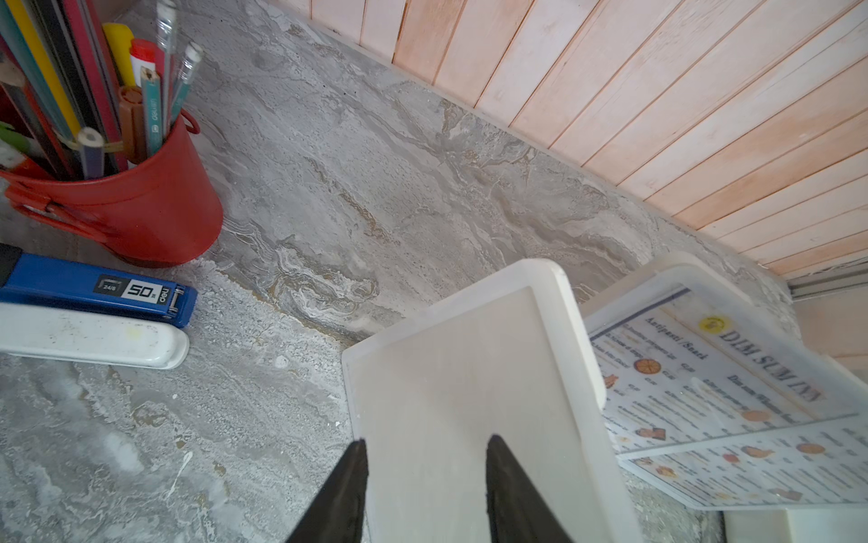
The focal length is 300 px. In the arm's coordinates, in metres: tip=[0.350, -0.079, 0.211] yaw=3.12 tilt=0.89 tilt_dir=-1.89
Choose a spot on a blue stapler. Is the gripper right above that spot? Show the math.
Blue stapler: at (93, 291)
Where the gripper would land: (353, 422)
Gap right in the image ≈ -0.182 m
Gap up in the image ≈ 0.080 m
Image right, in the arm's axes = (cos(yaw), sin(yaw)) = (cos(3.12), sin(3.12)) = (-1.000, 0.022)
Image up, in the arm's axes = (-sin(yaw), cos(yaw)) = (-0.022, -1.000)
Move = gap right * image right + gap up * image up = -0.182 * (-1.000, 0.022) + 0.080 * (-0.022, -1.000) = (0.180, -0.084) m
Target = tip + move = (0.350, -0.079) + (0.180, -0.084) = (0.530, -0.163) m
Distance to move = sqrt(0.180^2 + (-0.084)^2) = 0.199 m
Lined up (within 0.02 m)? 0.199 >= 0.02, so no
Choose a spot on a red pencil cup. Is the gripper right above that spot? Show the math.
Red pencil cup: at (140, 202)
Where the gripper would land: (353, 422)
Gap right in the image ≈ -0.148 m
Gap up in the image ≈ 0.121 m
Image right, in the arm's axes = (cos(yaw), sin(yaw)) = (cos(3.12), sin(3.12)) = (-1.000, 0.022)
Image up, in the arm's axes = (-sin(yaw), cos(yaw)) = (-0.022, -1.000)
Move = gap right * image right + gap up * image up = -0.148 * (-1.000, 0.022) + 0.121 * (-0.022, -1.000) = (0.145, -0.124) m
Target = tip + move = (0.350, -0.079) + (0.145, -0.124) = (0.495, -0.203) m
Distance to move = sqrt(0.145^2 + (-0.124)^2) = 0.191 m
Lined up (within 0.02 m)? 0.191 >= 0.02, so no
